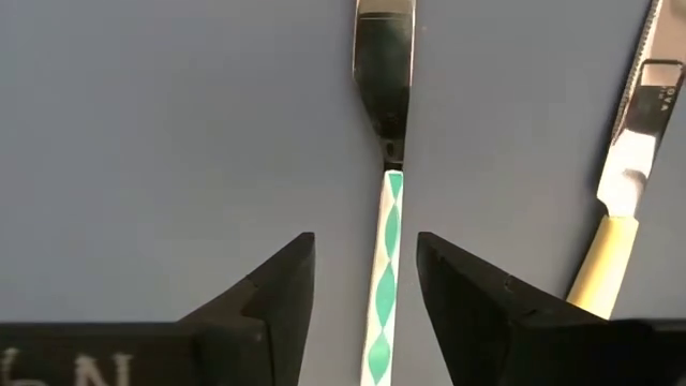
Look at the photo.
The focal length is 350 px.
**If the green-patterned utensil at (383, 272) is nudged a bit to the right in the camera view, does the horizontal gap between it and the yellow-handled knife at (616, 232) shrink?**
yes

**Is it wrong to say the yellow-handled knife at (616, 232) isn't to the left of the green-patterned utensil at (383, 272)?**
no

